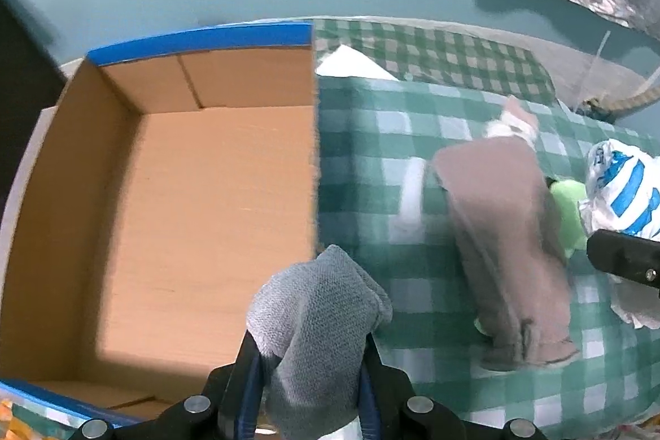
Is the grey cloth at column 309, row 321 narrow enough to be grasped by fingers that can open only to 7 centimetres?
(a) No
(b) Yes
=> b
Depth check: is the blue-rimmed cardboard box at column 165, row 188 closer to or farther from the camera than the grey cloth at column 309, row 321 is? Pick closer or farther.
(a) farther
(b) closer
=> a
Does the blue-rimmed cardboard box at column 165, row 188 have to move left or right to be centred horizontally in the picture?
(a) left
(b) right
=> b
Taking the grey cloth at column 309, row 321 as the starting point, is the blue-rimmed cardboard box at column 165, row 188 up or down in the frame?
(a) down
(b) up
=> b
